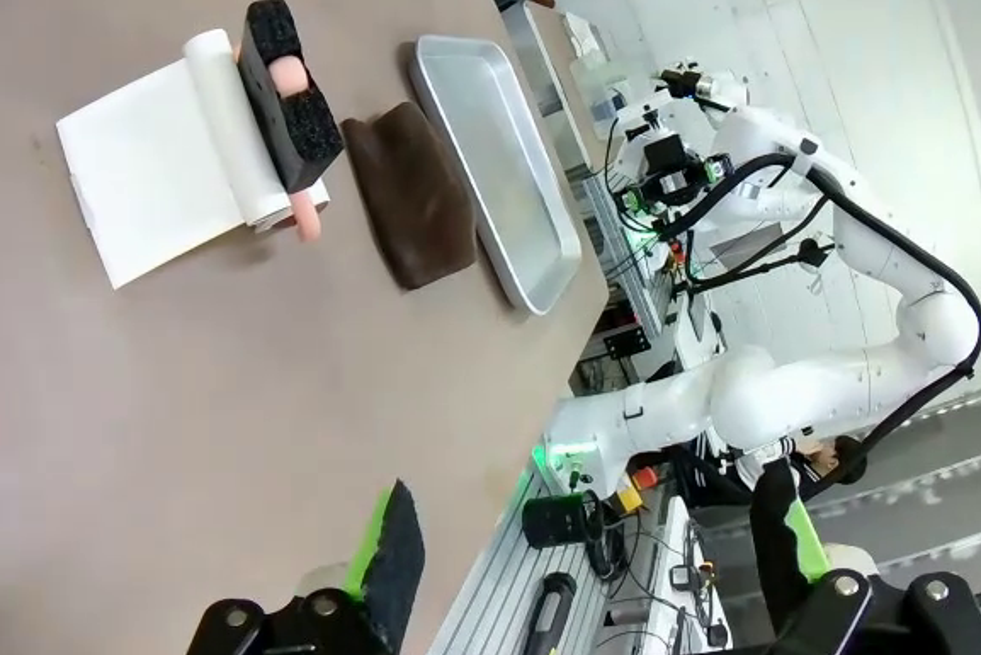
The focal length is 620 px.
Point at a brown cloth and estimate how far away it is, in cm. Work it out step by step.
Location: (417, 198)
Edge pixels: (387, 113), (443, 276)
Size in pixels = √((443 - 387)² + (276 - 113)²) = 172 px
Physical size ≈ 16.0 cm
Distance from the camera = focal length × physical size / size in pixels = 620 × 16.0 / 172 = 57.7 cm
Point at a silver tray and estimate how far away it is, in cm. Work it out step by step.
Location: (470, 91)
Edge pixels: (446, 37), (559, 296)
Size in pixels = √((559 - 446)² + (296 - 37)²) = 283 px
Physical size ≈ 36.5 cm
Distance from the camera = focal length × physical size / size in pixels = 620 × 36.5 / 283 = 80.0 cm
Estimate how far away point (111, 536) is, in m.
0.24
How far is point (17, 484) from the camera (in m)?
0.20
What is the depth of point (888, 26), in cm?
282.7
